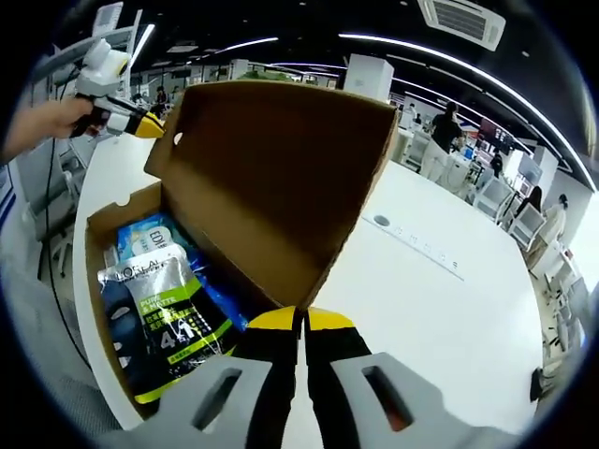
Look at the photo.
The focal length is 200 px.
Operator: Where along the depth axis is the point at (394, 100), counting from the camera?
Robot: The camera is 194.1 inches from the point at (394, 100).
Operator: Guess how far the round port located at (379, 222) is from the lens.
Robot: Roughly 16.7 inches from the viewpoint.
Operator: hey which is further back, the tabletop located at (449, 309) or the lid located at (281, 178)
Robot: It would be the tabletop.
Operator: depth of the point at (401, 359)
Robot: Its depth is about 7.3 inches.
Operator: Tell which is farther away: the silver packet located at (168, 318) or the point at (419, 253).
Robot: It's the point at (419, 253).
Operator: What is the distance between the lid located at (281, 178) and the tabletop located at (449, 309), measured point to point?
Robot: It's about 13.8 inches.
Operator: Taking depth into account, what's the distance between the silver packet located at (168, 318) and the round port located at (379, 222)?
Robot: Around 16.8 inches.
